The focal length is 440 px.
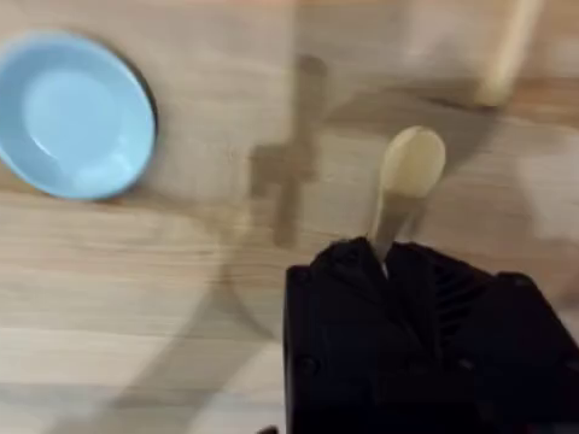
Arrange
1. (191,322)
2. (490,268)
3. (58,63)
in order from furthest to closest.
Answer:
(490,268)
(191,322)
(58,63)

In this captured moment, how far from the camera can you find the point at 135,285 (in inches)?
10.75

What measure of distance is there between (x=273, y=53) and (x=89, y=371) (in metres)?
0.240

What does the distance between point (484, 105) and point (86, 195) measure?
0.227 m

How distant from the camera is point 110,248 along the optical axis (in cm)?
25.9

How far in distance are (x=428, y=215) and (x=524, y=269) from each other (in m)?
0.095

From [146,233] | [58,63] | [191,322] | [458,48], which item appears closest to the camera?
[58,63]

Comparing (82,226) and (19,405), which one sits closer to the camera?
(82,226)

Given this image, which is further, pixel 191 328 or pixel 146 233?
pixel 191 328

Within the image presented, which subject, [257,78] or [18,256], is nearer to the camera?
[257,78]

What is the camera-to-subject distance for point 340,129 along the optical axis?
249 mm

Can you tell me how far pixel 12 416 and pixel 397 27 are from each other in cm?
35.3

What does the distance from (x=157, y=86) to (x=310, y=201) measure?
0.108 metres

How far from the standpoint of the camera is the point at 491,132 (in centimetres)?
26.5

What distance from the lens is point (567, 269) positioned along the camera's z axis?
1.076ft

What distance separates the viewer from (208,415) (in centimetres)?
33.3

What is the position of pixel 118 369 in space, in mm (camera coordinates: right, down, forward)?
(-118, 106, 300)

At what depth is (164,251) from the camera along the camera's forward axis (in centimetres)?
26.6

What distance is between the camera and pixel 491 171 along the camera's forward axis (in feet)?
0.913

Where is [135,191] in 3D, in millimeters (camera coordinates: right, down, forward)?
(-87, -15, 246)

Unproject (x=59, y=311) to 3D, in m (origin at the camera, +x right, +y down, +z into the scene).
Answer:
(-0.145, 0.060, 0.272)

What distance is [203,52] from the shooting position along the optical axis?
0.714ft

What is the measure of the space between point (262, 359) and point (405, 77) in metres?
0.212
